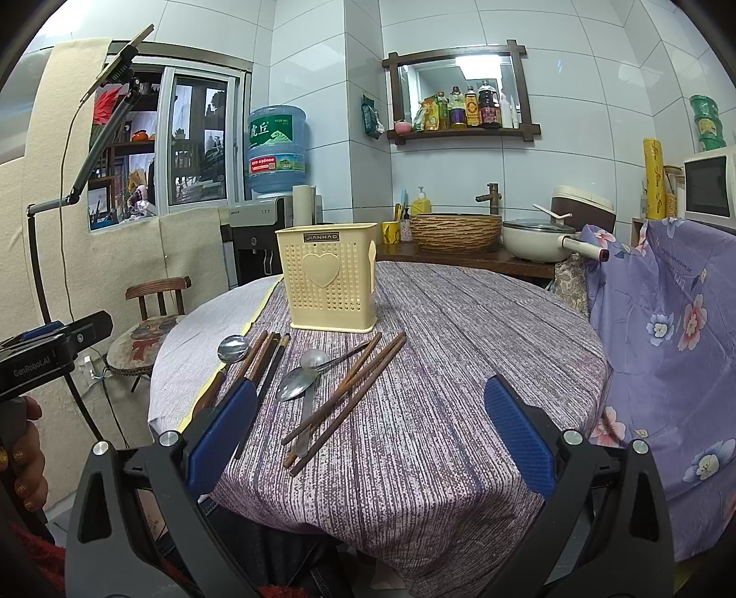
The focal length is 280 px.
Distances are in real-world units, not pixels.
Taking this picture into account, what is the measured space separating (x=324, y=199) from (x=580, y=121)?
4.211 ft

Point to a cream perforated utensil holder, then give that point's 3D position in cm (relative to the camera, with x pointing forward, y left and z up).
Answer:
(328, 283), at (39.5, 5.7, 1.9)

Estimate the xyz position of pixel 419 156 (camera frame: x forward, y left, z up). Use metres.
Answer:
(1.293, -0.255, 0.711)

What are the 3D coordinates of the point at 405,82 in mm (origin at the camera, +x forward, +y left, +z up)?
(1182, -196, 1149)

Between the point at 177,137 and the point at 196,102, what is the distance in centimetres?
20.8

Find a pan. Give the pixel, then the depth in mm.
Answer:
[538, 242], 763 mm

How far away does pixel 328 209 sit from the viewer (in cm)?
117.9

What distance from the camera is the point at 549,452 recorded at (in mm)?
59

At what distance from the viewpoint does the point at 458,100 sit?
104.1 centimetres

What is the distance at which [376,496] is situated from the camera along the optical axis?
0.156 meters

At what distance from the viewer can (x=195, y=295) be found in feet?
3.347

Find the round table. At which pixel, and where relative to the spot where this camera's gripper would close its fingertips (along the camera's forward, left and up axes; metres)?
(460,345), offset (0.228, -0.120, -0.027)

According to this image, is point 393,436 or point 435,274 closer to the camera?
point 393,436

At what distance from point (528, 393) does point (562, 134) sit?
1306mm

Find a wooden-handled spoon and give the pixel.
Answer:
[230, 352]

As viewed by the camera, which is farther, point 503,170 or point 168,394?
point 503,170

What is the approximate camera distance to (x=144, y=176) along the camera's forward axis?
2.748ft

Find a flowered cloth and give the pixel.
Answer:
(667, 322)

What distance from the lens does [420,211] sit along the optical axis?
51.32 inches

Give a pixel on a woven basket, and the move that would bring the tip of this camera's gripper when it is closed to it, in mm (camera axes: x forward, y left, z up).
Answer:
(456,230), offset (799, -300, 267)

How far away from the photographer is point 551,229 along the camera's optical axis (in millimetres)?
739

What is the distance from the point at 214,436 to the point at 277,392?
0.714 feet

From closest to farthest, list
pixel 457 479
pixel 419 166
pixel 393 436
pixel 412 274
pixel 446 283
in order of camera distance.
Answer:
1. pixel 457 479
2. pixel 393 436
3. pixel 446 283
4. pixel 412 274
5. pixel 419 166
